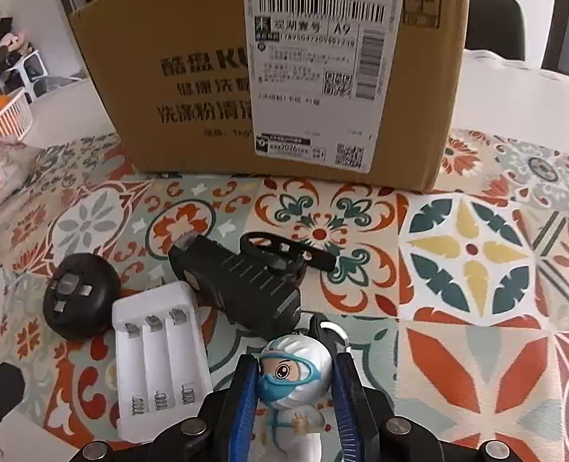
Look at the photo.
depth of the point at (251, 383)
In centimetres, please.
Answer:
The point at (251, 383) sits about 9.5 cm away.
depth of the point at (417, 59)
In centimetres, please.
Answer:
The point at (417, 59) sits about 13.9 cm away.
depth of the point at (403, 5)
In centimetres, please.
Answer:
The point at (403, 5) sits about 11.9 cm away.
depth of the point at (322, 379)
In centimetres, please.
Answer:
The point at (322, 379) sits about 10.0 cm away.
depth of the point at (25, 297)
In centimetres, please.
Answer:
The point at (25, 297) sits about 19.5 cm away.
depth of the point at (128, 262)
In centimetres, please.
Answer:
The point at (128, 262) sits about 20.1 cm away.
